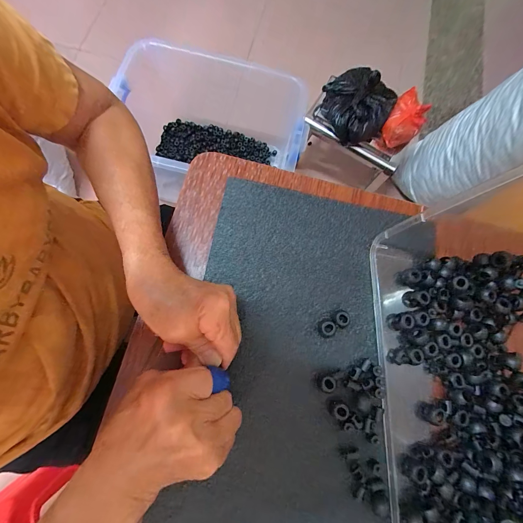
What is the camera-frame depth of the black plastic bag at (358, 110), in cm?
73.2
